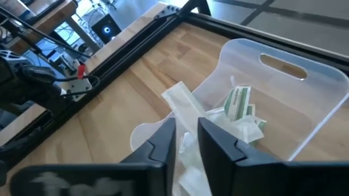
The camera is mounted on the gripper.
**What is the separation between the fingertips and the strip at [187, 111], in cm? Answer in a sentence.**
Distance from the claw tips to the strip at [187, 111] is estimated at 12.6 centimetres.

